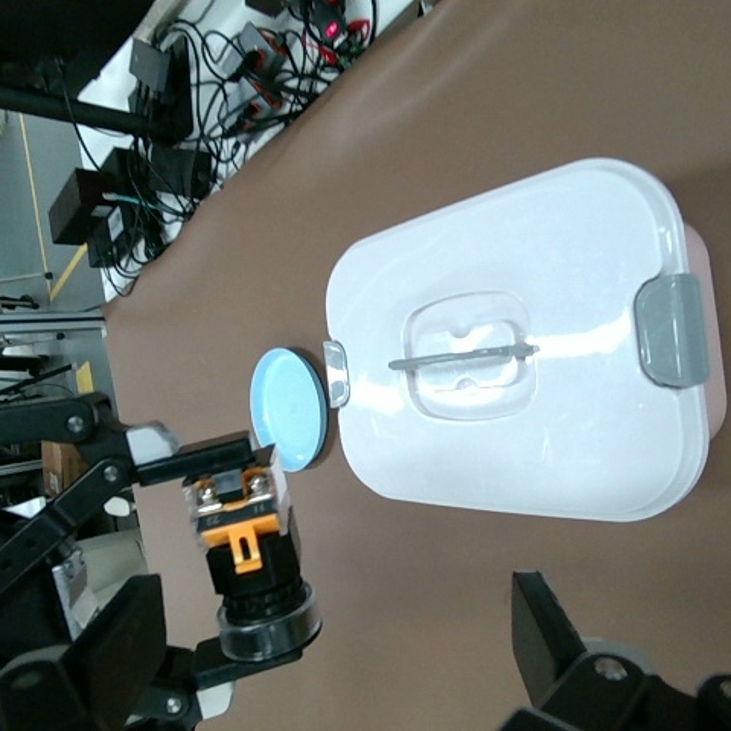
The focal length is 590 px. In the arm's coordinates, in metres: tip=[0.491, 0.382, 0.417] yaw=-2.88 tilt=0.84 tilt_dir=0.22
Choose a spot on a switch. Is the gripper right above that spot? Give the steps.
Switch: pixel (248, 550)
Where the gripper would land: (694, 439)
Gap right in the image ~ -0.075 m
Gap up in the image ~ -0.016 m
Image right, in the arm's axes = (cos(yaw), sin(yaw)) = (cos(-2.88), sin(-2.88)) = (-0.966, -0.259)
Image up, in the arm's axes = (-sin(yaw), cos(yaw)) = (0.259, -0.966)
Move = gap right * image right + gap up * image up = -0.075 * (-0.966, -0.259) + (-0.016) * (0.259, -0.966) = (0.068, 0.035) m
Target = tip + move = (0.491, 0.382) + (0.068, 0.035) = (0.559, 0.417) m
Distance to move = sqrt(0.068**2 + 0.035**2) = 0.076 m
Lined up (within 0.02 m)? 0.076 >= 0.02, so no
